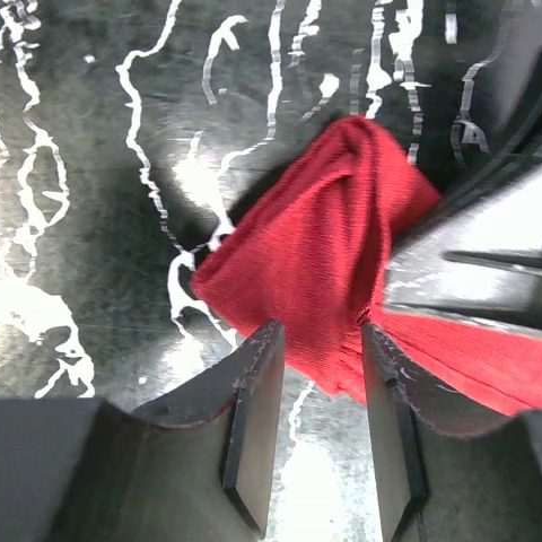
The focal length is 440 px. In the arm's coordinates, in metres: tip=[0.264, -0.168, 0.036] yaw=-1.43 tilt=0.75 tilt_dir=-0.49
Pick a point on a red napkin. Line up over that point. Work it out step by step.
Red napkin: pixel (303, 260)
Spot straight below the gripper: (319, 327)
Error right in the image ≈ -0.004 m
Error up in the image ≈ 0.023 m
Image right, in the arm's axes = (cos(yaw), sin(yaw)) = (cos(-1.43), sin(-1.43)) = (0.140, -0.990)
Image up, in the arm's axes = (-sin(yaw), cos(yaw)) = (0.990, 0.140)
Move = error right × image right + error up × image up = -0.004 × (0.140, -0.990) + 0.023 × (0.990, 0.140) = (0.022, 0.007) m
Goal = tip + move = (0.264, -0.168) + (0.022, 0.007) = (0.286, -0.161) m
Distance to move = √(0.022² + 0.007²) = 0.023 m
Already lined up (within 0.02 m)? 0.023 ≥ 0.02, so no
